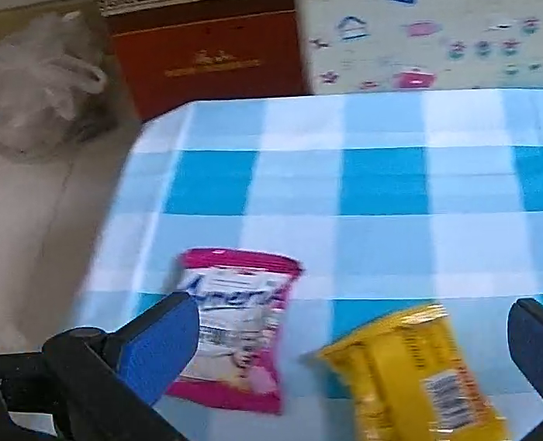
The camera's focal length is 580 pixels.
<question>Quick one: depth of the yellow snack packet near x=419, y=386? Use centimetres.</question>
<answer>24.7</answer>
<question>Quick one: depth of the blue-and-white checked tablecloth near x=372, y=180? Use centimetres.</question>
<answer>34.7</answer>
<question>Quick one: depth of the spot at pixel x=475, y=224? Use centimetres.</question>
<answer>31.5</answer>
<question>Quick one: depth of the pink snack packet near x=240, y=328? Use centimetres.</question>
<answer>28.5</answer>
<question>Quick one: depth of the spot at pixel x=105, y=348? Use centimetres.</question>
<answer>10.7</answer>
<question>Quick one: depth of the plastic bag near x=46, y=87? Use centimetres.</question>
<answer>69.6</answer>
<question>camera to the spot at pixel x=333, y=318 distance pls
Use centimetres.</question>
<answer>29.5</answer>
